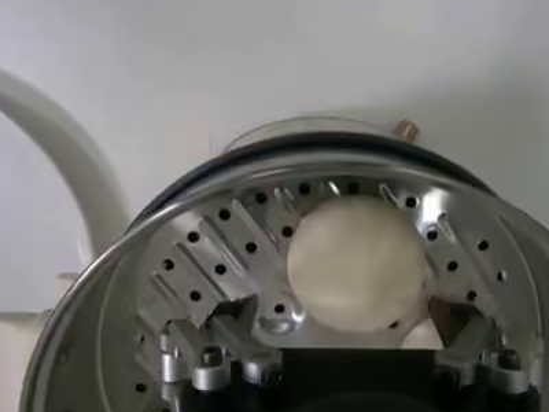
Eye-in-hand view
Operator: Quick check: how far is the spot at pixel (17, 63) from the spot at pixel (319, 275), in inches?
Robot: roughly 12.3 in
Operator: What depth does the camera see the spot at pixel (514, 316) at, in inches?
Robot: roughly 10.8 in
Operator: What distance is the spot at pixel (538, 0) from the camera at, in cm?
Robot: roughly 35.1 cm
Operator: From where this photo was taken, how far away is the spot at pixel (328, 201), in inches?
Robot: roughly 9.9 in
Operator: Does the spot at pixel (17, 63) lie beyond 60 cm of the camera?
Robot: no
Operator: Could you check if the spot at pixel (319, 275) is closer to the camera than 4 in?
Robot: no
